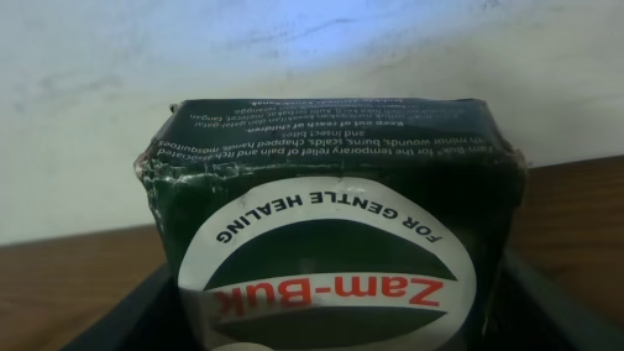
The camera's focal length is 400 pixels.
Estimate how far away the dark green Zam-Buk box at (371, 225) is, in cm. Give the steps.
Actual span ≈ 5.9 cm
Endpoints: (158, 225), (509, 225)
Span in pixels = 509 - 158 = 351 px
Distance from the camera = focal length * actual span / span in pixels = 400 * 5.9 / 351 = 6.7 cm
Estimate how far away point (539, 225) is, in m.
0.242
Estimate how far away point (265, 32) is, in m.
0.203
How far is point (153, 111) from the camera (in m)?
0.252
